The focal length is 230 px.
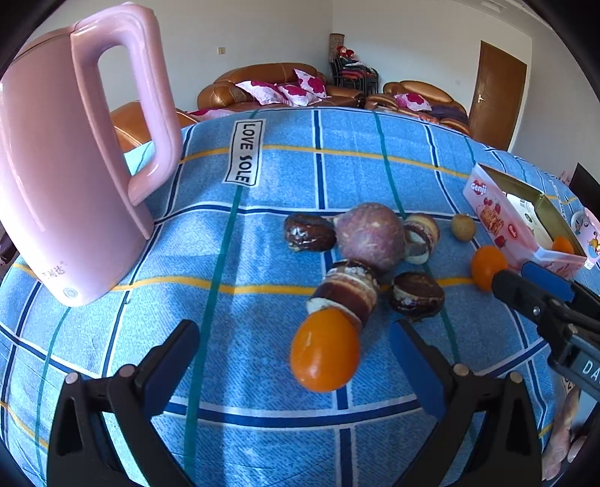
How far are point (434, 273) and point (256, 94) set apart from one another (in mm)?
2172

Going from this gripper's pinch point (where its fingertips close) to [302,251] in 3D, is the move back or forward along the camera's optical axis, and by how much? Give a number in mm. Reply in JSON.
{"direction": "forward", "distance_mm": 31}

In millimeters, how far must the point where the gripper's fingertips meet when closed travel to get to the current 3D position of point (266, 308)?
17

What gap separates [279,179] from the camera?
0.693 ft

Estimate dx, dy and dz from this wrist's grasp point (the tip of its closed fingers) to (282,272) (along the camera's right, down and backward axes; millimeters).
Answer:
(-7, -24, -23)

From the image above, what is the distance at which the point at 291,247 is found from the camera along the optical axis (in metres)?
0.158

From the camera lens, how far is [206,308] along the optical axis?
0.430 ft

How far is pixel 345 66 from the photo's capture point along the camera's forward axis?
8.760 feet

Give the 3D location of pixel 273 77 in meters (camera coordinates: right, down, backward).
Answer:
(-0.231, -2.040, -2.030)

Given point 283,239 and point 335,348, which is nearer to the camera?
point 335,348

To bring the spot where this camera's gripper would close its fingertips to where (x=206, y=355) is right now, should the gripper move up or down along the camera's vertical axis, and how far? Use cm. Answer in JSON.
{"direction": "down", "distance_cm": 2.0}

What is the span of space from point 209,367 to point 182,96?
2443mm

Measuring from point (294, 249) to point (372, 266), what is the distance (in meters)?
0.057

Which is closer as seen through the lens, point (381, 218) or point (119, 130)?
point (381, 218)

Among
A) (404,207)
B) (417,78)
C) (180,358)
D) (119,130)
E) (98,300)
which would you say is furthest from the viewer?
(417,78)

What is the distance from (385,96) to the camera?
2504 millimetres

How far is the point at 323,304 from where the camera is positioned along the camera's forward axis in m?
0.109

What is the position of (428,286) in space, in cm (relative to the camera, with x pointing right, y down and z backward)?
(8.0, 1.8, -11.8)

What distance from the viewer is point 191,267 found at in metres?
0.151

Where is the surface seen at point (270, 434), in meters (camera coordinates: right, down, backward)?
(-0.011, 0.087, -0.086)

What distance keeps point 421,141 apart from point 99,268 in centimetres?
37.3

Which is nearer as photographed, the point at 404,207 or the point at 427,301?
the point at 427,301

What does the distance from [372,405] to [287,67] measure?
10.507ft

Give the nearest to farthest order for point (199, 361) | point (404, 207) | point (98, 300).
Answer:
point (199, 361), point (98, 300), point (404, 207)

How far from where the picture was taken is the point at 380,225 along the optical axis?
4.91 inches

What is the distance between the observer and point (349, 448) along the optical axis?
8.1 cm

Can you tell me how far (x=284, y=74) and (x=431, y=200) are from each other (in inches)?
113.86
